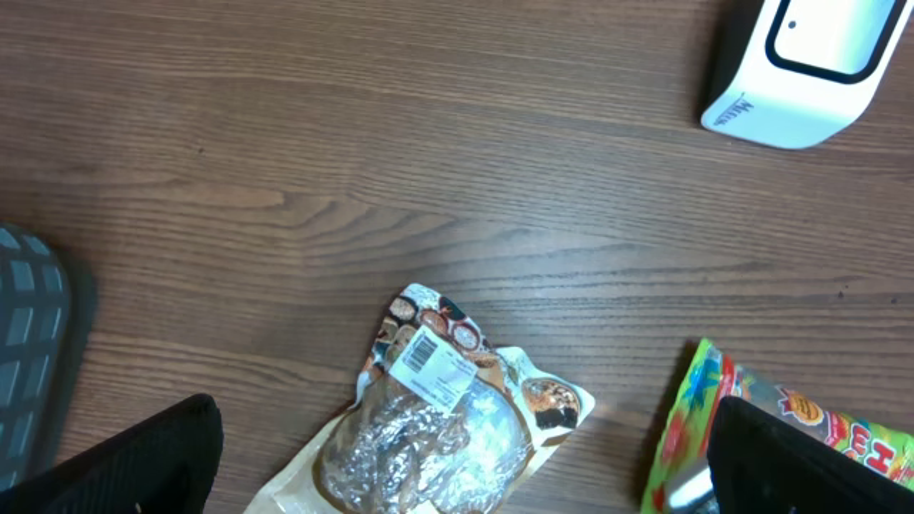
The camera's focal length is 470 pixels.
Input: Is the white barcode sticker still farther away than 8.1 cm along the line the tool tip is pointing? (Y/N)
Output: Y.
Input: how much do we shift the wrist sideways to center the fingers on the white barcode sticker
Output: 1.8 cm to the left.
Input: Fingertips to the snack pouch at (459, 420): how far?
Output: 21.8 cm.
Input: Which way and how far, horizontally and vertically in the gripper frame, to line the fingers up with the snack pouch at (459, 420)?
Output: 0.1 cm to the left / 15.5 cm down.
